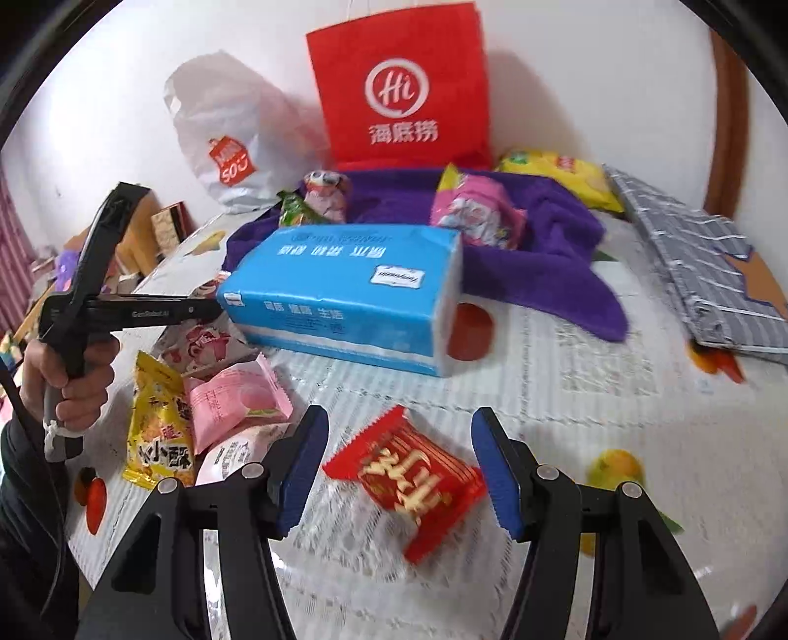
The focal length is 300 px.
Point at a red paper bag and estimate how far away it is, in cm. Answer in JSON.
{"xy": [404, 89], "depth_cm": 28.6}
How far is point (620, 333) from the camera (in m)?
0.176
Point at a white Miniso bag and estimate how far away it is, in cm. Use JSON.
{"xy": [222, 143], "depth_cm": 34.5}
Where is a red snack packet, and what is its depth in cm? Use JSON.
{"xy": [409, 473], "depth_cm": 12.2}
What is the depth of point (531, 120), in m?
0.359
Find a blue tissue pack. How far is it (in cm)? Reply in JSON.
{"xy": [345, 301], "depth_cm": 15.3}
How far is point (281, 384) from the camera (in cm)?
19.0
